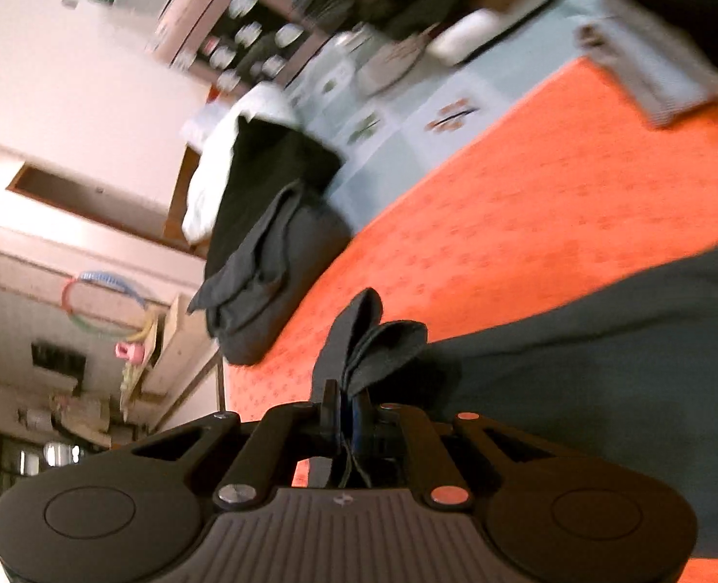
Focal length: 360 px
Q: camera-to-spot at (425, 220) minus camera-to-spot at (441, 356) (feet)? Use a full sentence.
A: From the camera, the spot at (425, 220) is more distant than the spot at (441, 356) by 0.3 feet.
